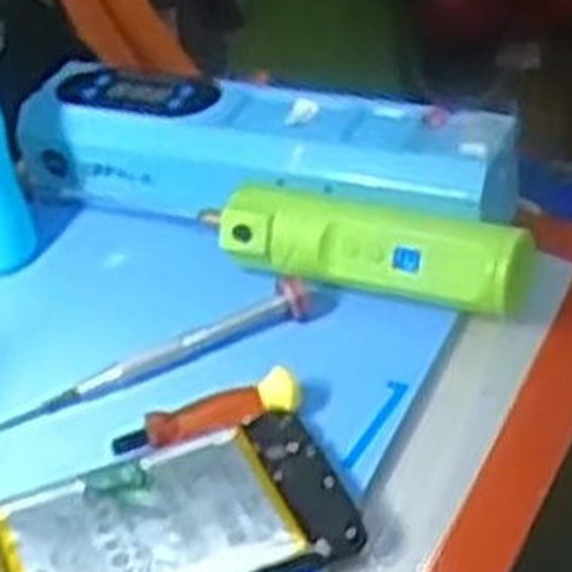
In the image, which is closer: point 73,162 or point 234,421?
point 234,421

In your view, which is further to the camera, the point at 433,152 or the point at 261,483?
the point at 433,152

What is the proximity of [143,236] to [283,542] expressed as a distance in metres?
0.195

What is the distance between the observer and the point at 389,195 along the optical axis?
52.6 centimetres

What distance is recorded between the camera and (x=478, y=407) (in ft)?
1.583

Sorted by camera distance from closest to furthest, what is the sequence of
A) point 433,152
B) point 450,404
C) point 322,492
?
point 322,492 < point 450,404 < point 433,152

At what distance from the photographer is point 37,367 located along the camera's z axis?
0.519 m

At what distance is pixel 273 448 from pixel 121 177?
179 mm

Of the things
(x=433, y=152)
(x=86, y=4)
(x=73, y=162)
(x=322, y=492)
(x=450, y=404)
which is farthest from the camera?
(x=86, y=4)

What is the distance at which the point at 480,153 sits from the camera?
0.520 m

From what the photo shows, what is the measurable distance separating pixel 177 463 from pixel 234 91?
191 millimetres

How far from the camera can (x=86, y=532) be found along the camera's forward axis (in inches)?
16.72

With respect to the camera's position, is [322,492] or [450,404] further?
[450,404]

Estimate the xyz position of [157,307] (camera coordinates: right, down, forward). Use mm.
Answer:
(-50, 9, 529)

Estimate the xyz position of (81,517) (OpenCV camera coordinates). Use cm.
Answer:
(-6.5, 7.4, 43.1)

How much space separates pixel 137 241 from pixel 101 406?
0.108m

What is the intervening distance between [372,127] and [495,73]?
4.915 ft

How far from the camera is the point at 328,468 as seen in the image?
0.440m

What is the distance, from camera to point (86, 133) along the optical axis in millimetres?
586

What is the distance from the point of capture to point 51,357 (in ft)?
1.713

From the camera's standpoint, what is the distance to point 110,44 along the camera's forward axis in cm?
85.1

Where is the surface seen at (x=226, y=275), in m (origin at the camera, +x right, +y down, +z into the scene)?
(-0.023, -0.004, 0.534)

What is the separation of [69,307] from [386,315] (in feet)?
0.431
